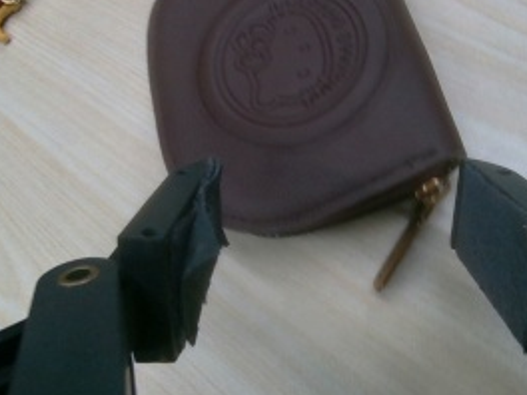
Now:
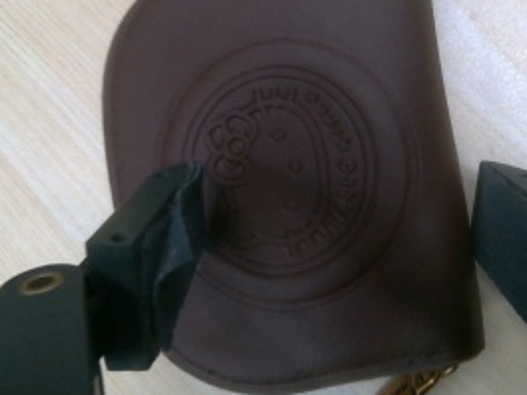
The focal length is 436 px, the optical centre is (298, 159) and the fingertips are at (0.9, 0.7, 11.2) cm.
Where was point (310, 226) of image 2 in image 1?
[320, 83]
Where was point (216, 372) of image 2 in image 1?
[249, 218]
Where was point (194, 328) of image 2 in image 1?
[234, 182]
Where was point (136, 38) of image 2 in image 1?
out of view
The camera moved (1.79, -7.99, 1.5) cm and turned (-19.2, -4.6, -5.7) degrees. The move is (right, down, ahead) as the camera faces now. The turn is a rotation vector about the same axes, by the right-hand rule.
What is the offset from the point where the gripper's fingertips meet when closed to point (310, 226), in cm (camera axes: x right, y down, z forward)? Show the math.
Same point in image 1: (320, 83)
Lens distortion: small
Without the rotation = (320, 83) rotated by (19.2, 4.6, 5.7) degrees = (377, -80)
Shift in y = -80 − 226 = -306 px
Pixels from centre = -80 − 159 = -239 px
Depth = (focal length × move down − pixels from centre × move ahead) ÷ shift = (436 × (-7.99) − (-239) × 1.5) ÷ (-306) = (-3483.64 − (-358.5)) ÷ (-306) = -3125.14 ÷ (-306) = 10.2 cm
Right of the camera = (x − centre x) × depth ÷ focal length = (310 − 298) × 10.2 ÷ 436 = 0.3 cm
Down from the camera = (y − centre y) × depth ÷ focal length = (226 − 159) × 10.2 ÷ 436 = 1.6 cm
From the fingertips = (right, down, depth) − fingertips = (0.3, 1.6, 10.2) − (0.9, 0.7, 11.2) = (-0.6, 0.9, -1.0) cm
Is that point where the fingertips would close? yes
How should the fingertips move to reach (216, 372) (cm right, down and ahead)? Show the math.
Same point in image 1: (249, 218)
Lens distortion: small
Without the rotation = (249, 218) rotated by (19.2, 4.6, 5.7) degrees = (286, 67)
Shift in y = 67 − 372 = -305 px
Pixels from centre = 67 − 159 = -92 px
Depth = (focal length × move down − pixels from centre × move ahead) ÷ shift = (436 × (-7.99) − (-92) × 1.5) ÷ (-305) = (-3483.64 − (-138)) ÷ (-305) = -3345.64 ÷ (-305) = 11.0 cm
Right of the camera = (x − centre x) × depth ÷ focal length = (216 − 298) × 11.0 ÷ 436 = -2.1 cm
Down from the camera = (y − centre y) × depth ÷ focal length = (372 − 159) × 11.0 ÷ 436 = 5.4 cm
From the fingertips = (right, down, depth) − fingertips = (-2.1, 5.4, 11.0) − (0.9, 0.7, 11.2) = (-3.0, 4.7, -0.2) cm
Is that point where the fingertips would close? no
